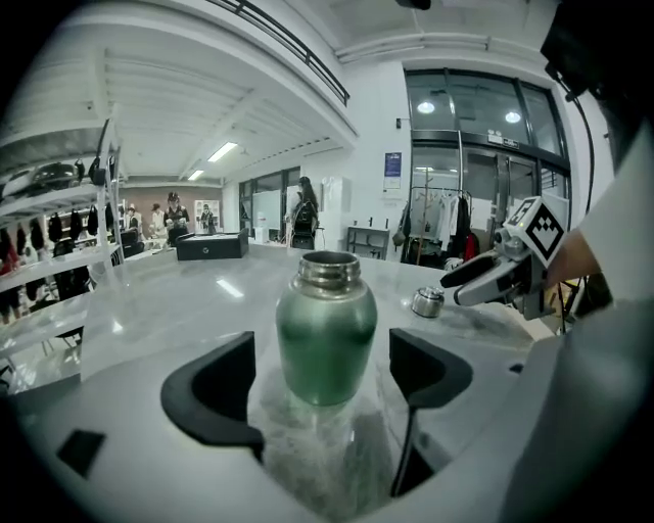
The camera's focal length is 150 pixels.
<question>Find the lid and give the pixel.</question>
<answer>[427, 302]</answer>
